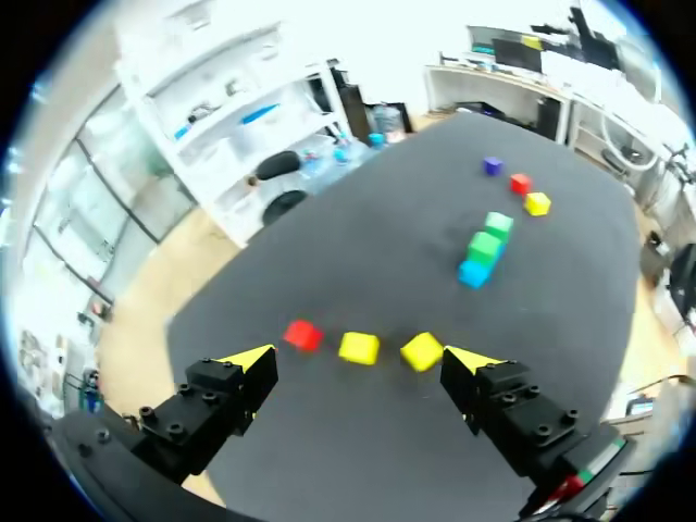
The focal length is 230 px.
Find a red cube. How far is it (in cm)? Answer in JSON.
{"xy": [302, 336], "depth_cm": 27.4}
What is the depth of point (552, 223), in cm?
30.1
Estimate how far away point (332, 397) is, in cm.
24.7
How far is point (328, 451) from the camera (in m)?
0.205
